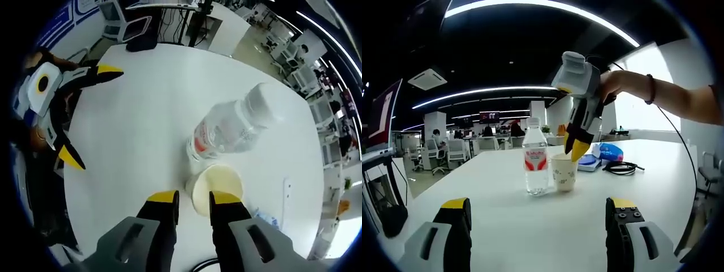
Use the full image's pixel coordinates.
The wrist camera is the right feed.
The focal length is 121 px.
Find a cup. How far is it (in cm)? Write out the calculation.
Pixel: (564, 172)
Opposite edges: (552, 172), (576, 172)
Size in the image = 576 - 552 = 24 px
Physical size: about 5.7 cm
Distance from the camera = focal length * physical size / size in the image = 121 * 5.7 / 24 = 28.7 cm
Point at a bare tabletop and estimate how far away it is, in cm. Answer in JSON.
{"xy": [531, 226], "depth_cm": 16.1}
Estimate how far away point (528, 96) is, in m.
5.124
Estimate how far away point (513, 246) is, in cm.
11.7
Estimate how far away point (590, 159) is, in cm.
49.0
